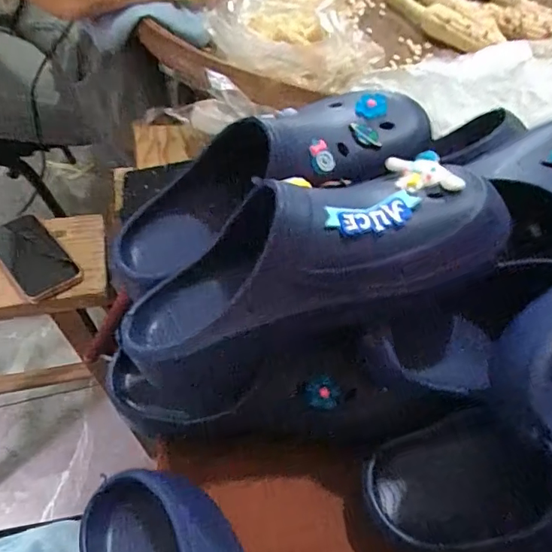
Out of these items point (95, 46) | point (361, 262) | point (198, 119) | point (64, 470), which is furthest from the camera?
point (64, 470)

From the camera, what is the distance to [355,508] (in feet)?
1.31

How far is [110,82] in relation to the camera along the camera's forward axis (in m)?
0.91

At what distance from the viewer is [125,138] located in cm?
103.2

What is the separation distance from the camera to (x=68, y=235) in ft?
2.50

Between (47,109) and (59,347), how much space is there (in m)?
0.58

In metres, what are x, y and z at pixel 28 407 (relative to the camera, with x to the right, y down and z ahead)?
(-0.543, 0.290, 1.095)

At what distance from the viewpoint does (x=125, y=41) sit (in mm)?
812

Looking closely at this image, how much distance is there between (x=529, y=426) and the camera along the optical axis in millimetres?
265

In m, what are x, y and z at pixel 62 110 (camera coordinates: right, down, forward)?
(-0.404, -0.314, 0.943)

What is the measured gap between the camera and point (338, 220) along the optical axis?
298 mm

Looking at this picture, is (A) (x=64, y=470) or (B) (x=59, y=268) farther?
(A) (x=64, y=470)

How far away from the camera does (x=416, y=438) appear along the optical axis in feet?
1.28

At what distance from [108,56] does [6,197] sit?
3.096 feet

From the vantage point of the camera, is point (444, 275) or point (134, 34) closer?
point (444, 275)

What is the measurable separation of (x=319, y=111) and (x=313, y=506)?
328 millimetres

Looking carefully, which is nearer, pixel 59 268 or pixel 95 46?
pixel 59 268

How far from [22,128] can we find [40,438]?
2.133 ft

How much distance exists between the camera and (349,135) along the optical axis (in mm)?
392

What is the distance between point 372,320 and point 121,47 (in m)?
0.72

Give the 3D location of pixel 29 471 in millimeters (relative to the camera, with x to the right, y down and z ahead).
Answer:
(-508, 404, 1028)

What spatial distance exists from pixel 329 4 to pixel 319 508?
681 millimetres

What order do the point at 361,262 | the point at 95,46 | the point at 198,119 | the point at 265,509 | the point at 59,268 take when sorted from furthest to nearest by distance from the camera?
1. the point at 95,46
2. the point at 59,268
3. the point at 198,119
4. the point at 265,509
5. the point at 361,262
